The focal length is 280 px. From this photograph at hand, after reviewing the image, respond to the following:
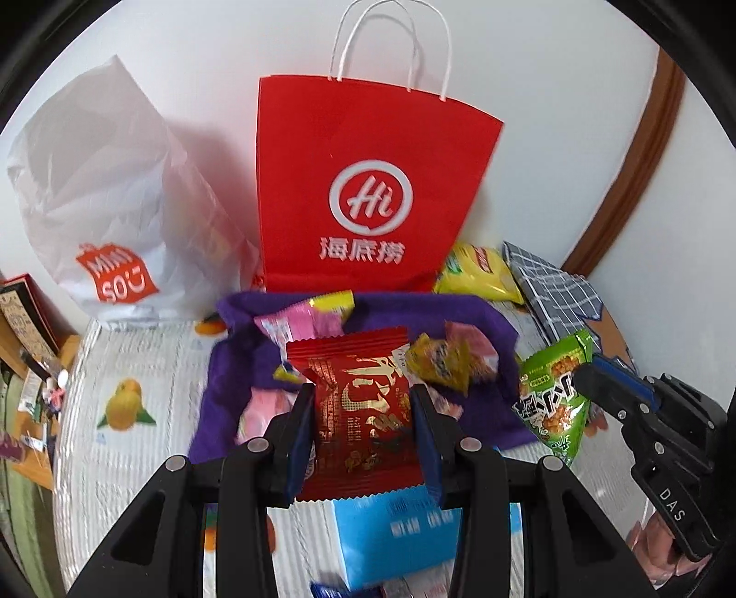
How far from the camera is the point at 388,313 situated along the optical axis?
1.179ft

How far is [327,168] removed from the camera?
0.759ft

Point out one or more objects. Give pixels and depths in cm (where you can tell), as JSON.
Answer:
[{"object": "red paper bag", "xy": [368, 183], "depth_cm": 25.0}, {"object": "red snack packet", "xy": [361, 414], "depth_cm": 9.7}, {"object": "white plastic bag", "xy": [110, 207]}, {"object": "blue box", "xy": [395, 538], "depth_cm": 15.5}, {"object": "purple cloth", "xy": [391, 313], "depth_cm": 36.1}]

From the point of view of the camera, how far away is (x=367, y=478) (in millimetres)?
97

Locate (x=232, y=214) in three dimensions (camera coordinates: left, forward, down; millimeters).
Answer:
(178, 338, -144)

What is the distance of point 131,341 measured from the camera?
0.273 m

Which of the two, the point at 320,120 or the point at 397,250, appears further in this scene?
the point at 397,250

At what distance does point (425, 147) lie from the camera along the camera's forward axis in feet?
0.737

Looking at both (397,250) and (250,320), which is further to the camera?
(397,250)

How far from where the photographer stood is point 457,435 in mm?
83

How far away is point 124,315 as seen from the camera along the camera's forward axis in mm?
254

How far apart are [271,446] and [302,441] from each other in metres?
0.012

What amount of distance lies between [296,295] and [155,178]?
0.675 feet

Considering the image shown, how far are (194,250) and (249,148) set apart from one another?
0.480 feet

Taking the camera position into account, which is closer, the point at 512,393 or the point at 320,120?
the point at 320,120

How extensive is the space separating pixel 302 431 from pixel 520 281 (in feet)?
1.465

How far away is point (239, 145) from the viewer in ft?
0.887

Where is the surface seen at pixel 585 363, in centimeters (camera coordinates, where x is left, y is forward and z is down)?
(-12.5, 12.1, 2.4)
